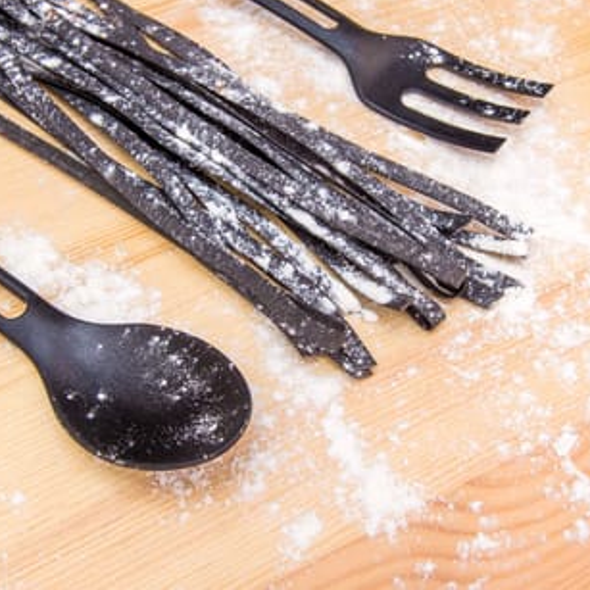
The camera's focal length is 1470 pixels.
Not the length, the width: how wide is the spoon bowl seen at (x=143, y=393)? The width across the spoon bowl seen at (x=143, y=393) works out to 36 millimetres.
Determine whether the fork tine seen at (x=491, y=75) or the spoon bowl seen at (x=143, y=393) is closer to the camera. Looking at the fork tine seen at (x=491, y=75) and the spoon bowl seen at (x=143, y=393), what sits nearer the lens is the spoon bowl.
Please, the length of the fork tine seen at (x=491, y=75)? The longest measurement of the fork tine seen at (x=491, y=75) is around 35 millimetres.
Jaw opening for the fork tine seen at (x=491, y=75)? The estimated width of the fork tine seen at (x=491, y=75) is 5 millimetres.
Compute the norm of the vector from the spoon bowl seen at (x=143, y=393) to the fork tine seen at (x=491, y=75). The direct distance between the spoon bowl seen at (x=143, y=393) and the fork tine seen at (x=491, y=75) works out to 144 millimetres.
